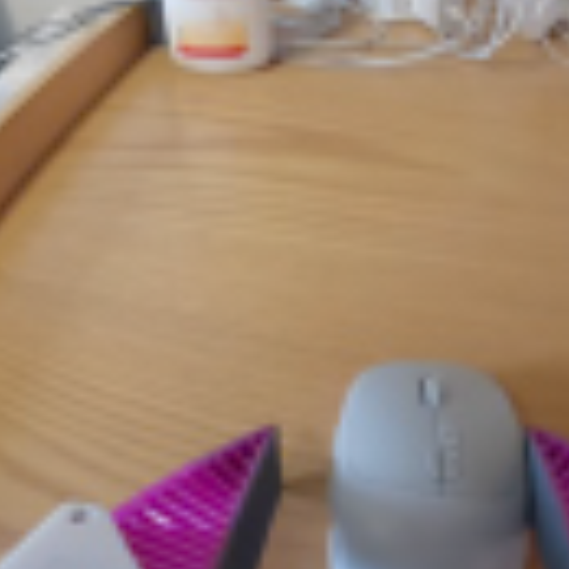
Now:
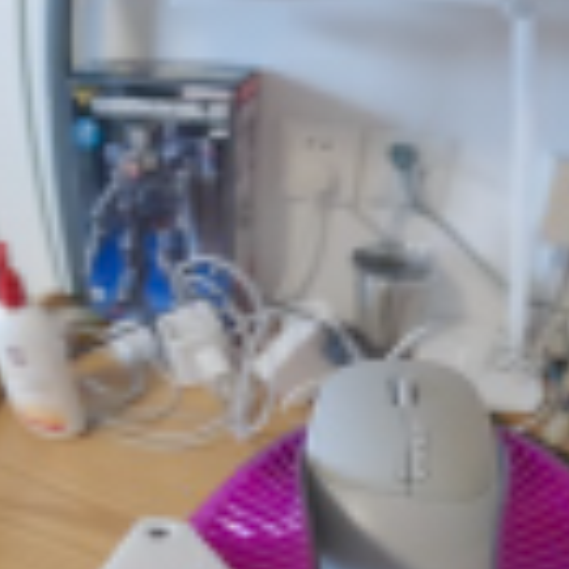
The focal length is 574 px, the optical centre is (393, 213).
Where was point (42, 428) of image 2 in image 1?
[213, 59]
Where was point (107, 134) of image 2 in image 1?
out of view
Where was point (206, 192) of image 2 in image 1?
out of view
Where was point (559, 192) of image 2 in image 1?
out of view
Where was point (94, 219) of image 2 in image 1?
out of view
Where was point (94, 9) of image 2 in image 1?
out of view
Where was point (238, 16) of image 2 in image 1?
out of view
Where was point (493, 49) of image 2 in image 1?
out of view
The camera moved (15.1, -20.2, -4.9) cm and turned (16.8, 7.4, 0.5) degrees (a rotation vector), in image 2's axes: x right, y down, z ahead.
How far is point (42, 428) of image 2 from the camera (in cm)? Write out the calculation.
Same point in image 1: (213, 59)
Lens distortion: too large to triangulate
Depth by eye ≈ 44.3 cm
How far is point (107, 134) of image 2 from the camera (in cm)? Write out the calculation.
Same point in image 1: out of view, so can't triangulate
Depth by eye ≈ 52.4 cm
